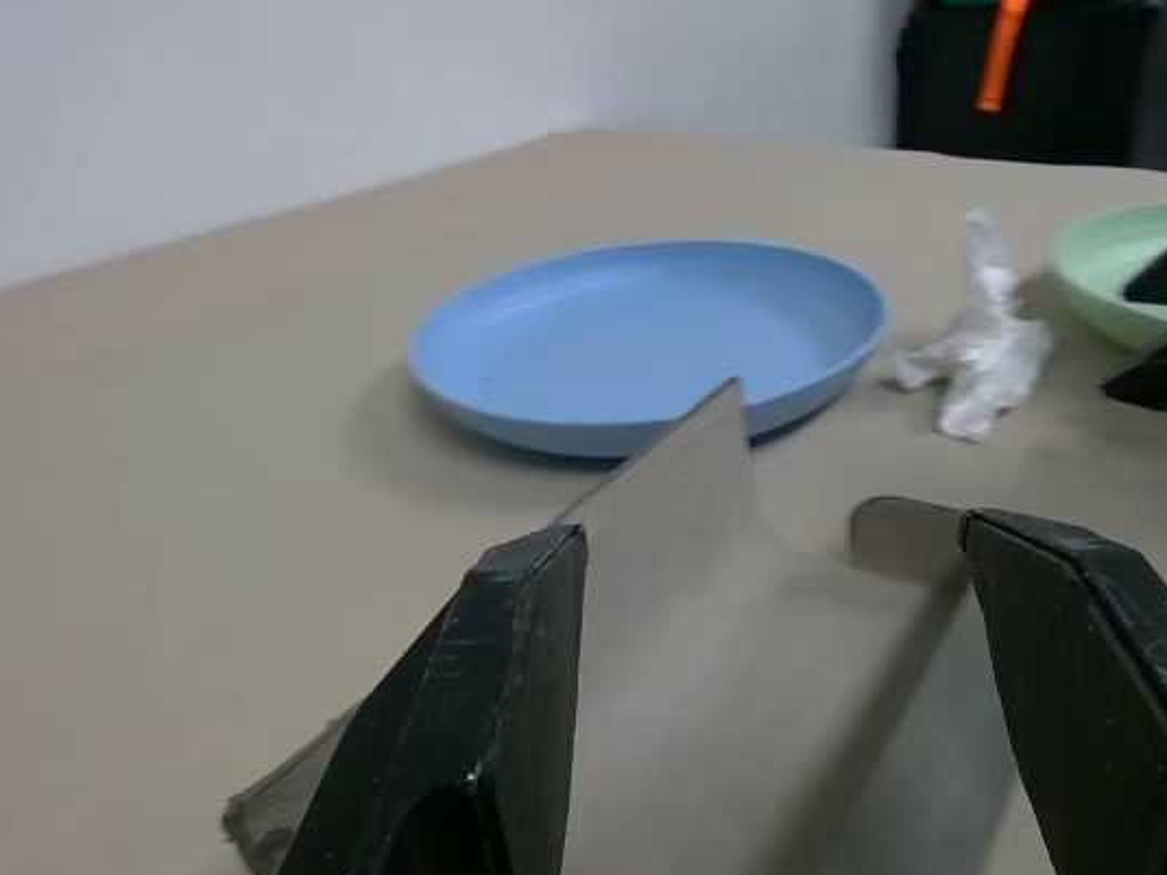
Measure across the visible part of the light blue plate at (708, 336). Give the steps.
Actual size ≈ 18.0 cm
Edge pixels: (420, 384), (887, 307)
Size in the image = √((887 - 420)² + (384 - 307)²) = 473 px
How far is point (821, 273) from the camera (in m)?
0.387
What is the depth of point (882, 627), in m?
0.208
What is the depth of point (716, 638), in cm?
21.0
